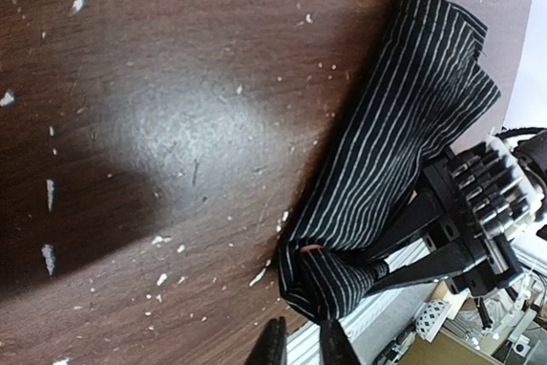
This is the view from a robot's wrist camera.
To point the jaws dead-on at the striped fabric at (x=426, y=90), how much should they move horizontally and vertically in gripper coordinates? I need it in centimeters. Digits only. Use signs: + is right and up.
[6.2, 5.7]
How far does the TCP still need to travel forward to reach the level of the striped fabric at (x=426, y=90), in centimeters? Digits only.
9.7
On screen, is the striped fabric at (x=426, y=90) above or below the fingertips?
above
